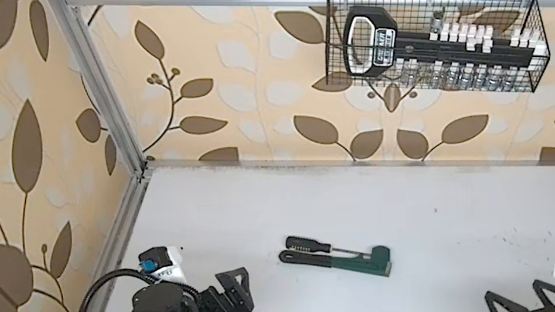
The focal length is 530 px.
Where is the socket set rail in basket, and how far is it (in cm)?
(449, 52), 84.6 cm
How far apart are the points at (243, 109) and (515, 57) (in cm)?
58.5
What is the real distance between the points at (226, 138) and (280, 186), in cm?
16.3
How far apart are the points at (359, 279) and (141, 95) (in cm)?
60.8
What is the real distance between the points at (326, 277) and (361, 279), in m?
0.069
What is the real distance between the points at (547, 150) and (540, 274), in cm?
33.5
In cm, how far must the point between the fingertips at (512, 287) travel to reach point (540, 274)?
28.1
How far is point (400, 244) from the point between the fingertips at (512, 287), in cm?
32.1
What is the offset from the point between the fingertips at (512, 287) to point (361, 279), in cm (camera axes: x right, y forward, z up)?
-22.4, 23.3, -1.4
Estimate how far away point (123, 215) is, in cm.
120.0
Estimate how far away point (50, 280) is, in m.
0.949
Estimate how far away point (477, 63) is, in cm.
87.7
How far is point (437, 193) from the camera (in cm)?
122.1
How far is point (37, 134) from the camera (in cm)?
91.4
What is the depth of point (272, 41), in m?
1.024
